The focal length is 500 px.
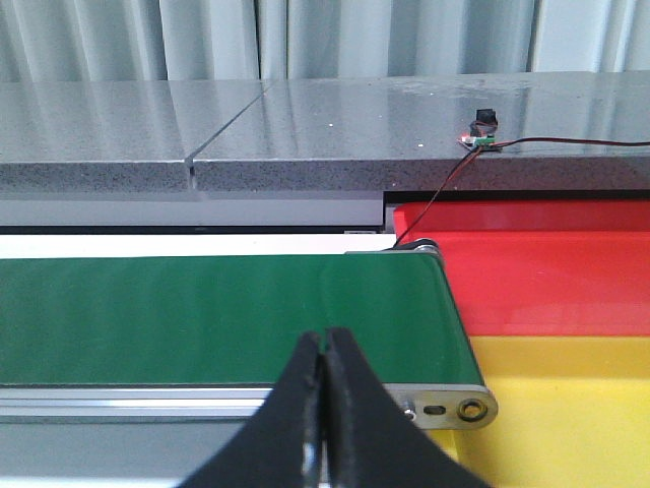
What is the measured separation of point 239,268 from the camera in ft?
1.292

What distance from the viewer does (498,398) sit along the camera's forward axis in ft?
1.153

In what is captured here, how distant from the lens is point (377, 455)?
2.63 inches

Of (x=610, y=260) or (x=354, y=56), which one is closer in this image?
(x=610, y=260)

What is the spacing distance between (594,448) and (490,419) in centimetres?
9.2

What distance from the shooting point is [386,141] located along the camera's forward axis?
24.25 inches

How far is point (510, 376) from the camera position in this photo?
367 mm

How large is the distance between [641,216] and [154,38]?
3.480 ft

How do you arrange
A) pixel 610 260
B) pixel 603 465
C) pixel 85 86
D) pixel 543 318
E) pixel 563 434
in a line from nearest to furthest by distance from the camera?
1. pixel 603 465
2. pixel 563 434
3. pixel 543 318
4. pixel 610 260
5. pixel 85 86

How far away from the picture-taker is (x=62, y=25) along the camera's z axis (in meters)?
1.221

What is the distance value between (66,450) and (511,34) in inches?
45.00

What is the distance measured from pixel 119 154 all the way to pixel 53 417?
0.381 m

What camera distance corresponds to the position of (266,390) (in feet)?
0.909

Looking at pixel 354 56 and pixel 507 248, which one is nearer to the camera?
pixel 507 248

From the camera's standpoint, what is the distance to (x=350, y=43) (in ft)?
3.811

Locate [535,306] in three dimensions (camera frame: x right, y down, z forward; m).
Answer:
(0.190, 0.066, 0.446)

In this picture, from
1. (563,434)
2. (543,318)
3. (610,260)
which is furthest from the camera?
(610,260)

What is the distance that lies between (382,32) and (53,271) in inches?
37.05

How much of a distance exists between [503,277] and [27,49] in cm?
122.0

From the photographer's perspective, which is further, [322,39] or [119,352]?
[322,39]

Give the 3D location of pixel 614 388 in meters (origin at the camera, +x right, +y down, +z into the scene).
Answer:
(0.206, 0.110, 0.355)

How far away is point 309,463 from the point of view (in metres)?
0.066

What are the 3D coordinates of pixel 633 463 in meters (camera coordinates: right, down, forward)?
(0.185, 0.137, 0.298)
